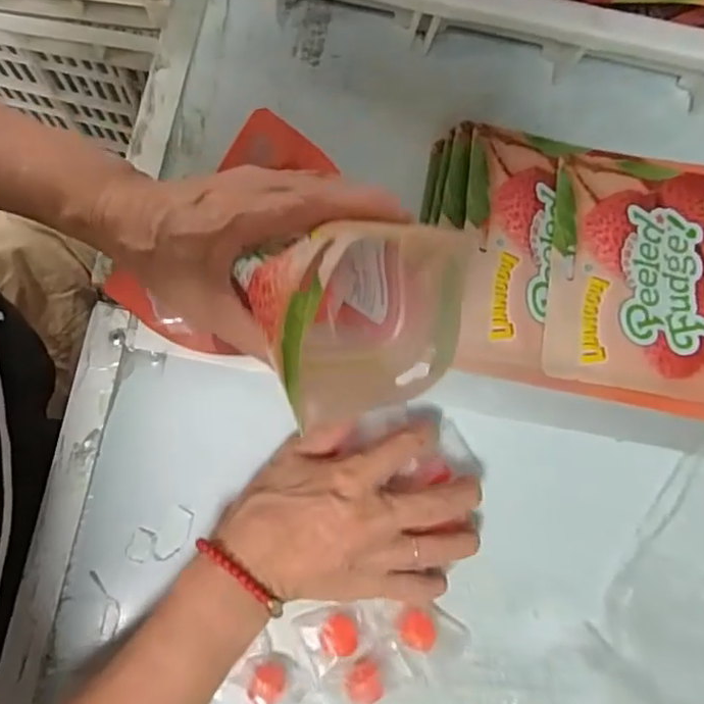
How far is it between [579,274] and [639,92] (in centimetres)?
15.3

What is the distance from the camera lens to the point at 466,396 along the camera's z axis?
39.9 cm

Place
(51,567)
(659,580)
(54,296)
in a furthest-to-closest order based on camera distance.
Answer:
(54,296), (659,580), (51,567)

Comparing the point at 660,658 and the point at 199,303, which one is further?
the point at 660,658

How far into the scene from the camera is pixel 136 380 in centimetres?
38.0

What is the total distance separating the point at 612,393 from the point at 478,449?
9.3 centimetres

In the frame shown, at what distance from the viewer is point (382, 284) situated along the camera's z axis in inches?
11.49

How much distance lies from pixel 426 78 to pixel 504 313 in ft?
0.584

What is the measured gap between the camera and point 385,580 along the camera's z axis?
1.150 feet

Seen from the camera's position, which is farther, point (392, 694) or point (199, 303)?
point (392, 694)

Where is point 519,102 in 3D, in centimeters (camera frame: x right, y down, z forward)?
(11.8, -17.8, 43.9)

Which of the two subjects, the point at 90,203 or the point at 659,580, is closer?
the point at 90,203

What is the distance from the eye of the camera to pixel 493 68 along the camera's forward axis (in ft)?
1.438

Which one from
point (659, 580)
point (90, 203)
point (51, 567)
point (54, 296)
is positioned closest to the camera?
point (90, 203)

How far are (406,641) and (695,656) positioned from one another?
175mm

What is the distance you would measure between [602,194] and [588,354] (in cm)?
11.2

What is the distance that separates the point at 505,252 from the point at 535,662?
24.9 cm

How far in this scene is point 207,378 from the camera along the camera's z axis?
385 mm

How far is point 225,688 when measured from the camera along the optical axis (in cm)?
36.3

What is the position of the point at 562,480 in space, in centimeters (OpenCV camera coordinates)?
(12.9, 7.8, 40.0)

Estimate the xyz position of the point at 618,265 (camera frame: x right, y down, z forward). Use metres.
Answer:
(0.173, -0.058, 0.416)

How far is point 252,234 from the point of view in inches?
10.47

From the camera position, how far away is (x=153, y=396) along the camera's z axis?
38.0 cm
